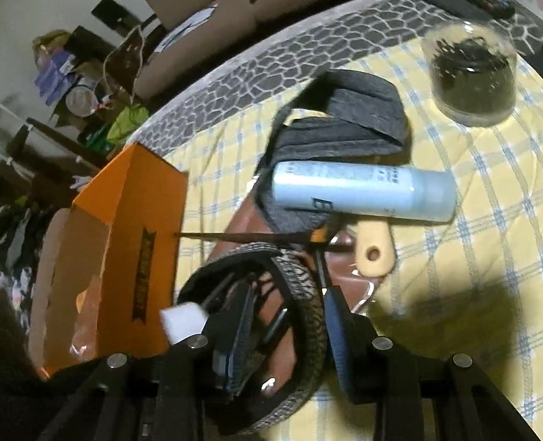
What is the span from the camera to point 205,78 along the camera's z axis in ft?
1.614

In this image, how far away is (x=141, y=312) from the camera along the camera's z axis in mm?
232

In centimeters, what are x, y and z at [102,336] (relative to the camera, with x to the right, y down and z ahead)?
(-14.6, 9.8, 18.5)

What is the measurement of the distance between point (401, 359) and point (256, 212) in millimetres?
176

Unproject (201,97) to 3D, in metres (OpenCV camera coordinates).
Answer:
(-0.134, -0.229, 0.460)

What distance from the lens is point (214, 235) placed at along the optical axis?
0.900ft

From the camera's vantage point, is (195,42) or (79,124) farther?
(79,124)

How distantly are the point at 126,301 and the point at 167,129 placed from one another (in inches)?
14.29

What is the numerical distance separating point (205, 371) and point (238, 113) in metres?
0.346

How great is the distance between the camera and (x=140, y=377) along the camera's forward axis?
0.067m

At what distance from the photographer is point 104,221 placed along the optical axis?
442 mm

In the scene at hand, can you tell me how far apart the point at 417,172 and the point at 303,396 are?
0.543 feet

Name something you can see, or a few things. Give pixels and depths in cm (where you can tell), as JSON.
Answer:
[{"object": "thin brush", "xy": [249, 238], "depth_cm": 21.0}, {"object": "folded grey cloth", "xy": [346, 121], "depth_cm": 19.5}, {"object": "yellow checked tablecloth", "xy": [514, 280], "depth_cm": 11.9}, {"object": "orange cardboard box", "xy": [134, 245], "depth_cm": 24.8}, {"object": "glass jar", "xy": [472, 77]}, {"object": "pale blue spray can", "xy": [363, 192], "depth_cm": 16.1}]

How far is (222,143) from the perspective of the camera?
1.123 feet

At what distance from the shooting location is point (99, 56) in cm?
127.5

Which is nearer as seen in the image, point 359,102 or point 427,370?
point 427,370

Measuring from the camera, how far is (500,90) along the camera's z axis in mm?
135

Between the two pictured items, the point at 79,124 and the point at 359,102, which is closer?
the point at 359,102
